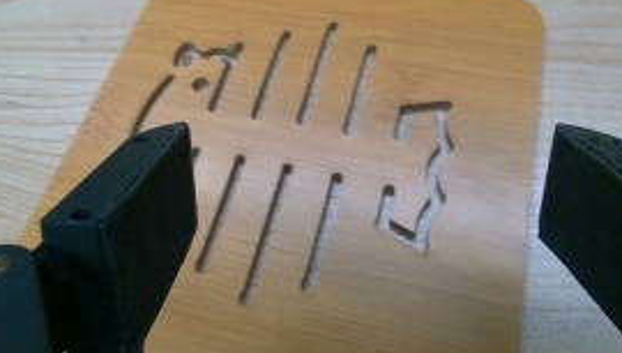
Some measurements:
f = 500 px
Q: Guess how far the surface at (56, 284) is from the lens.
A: I'd estimate 7.0 cm.
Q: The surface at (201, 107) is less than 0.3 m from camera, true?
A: Yes
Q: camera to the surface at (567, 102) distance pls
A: It's 14.7 cm away.
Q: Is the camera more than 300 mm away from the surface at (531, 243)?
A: No
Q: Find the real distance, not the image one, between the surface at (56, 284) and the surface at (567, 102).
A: 14.1 cm
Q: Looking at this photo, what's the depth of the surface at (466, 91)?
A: Its depth is about 15.2 cm.
